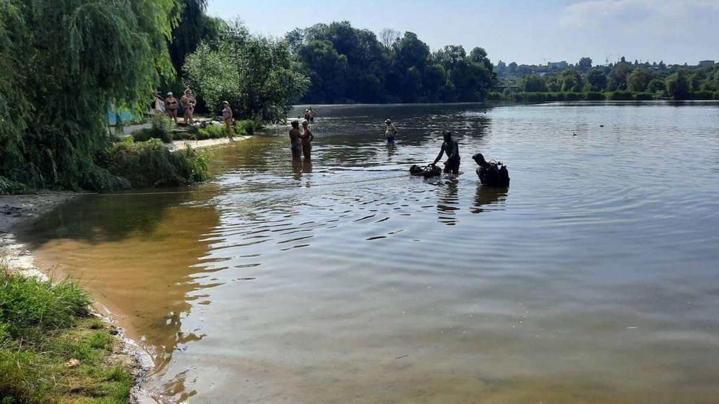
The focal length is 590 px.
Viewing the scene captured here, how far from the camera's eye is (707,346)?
6219 millimetres

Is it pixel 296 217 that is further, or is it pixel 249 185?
pixel 249 185

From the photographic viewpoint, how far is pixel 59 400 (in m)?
4.52

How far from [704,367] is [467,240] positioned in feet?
17.4

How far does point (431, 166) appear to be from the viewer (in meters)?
18.4

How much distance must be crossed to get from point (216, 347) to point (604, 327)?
14.1 ft

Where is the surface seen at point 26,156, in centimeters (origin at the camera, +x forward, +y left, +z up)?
(1512, 849, 116)

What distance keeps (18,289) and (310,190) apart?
10882 mm

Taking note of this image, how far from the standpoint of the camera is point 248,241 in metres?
10.7

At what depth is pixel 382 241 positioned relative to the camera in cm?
1068

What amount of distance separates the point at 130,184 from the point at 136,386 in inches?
494

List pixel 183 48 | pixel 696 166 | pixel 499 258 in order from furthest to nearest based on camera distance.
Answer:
pixel 183 48
pixel 696 166
pixel 499 258

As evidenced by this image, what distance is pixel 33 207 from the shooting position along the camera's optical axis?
1322 centimetres

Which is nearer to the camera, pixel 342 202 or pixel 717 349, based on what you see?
pixel 717 349

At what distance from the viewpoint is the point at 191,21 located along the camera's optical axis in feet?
156

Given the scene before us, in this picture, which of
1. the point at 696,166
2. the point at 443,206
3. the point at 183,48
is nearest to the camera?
the point at 443,206

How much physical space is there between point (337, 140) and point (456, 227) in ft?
80.4

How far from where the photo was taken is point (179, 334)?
21.5 ft

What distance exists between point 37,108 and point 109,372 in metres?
12.6

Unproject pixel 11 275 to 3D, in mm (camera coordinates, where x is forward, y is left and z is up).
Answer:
(6676, 3915, -828)

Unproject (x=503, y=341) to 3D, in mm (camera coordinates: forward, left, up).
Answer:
(6355, -1541, -1493)

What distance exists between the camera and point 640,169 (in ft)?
68.9
